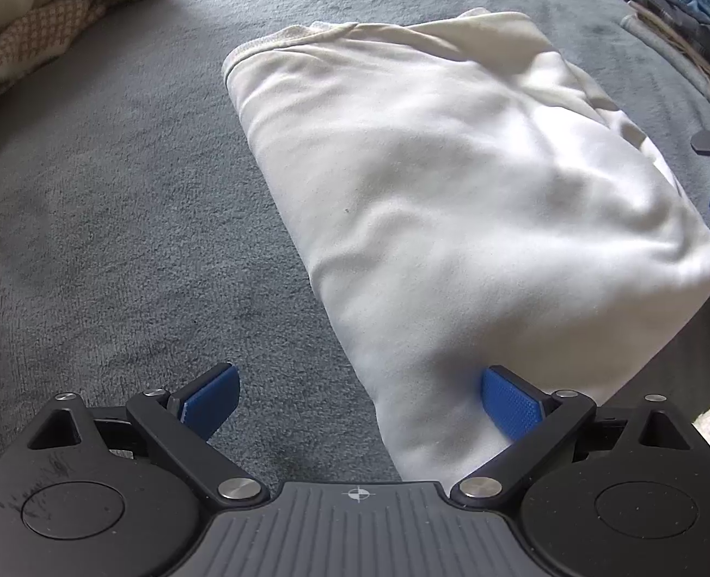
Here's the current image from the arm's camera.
Operator: How far does the camera sit from the spot at (380, 129)?
Robot: 7.3 inches
Operator: distance camera the spot at (240, 84)
Robot: 8.4 inches
Operator: Next: the spot at (564, 30) or the spot at (171, 343), which is closer to the camera?
Robot: the spot at (171, 343)
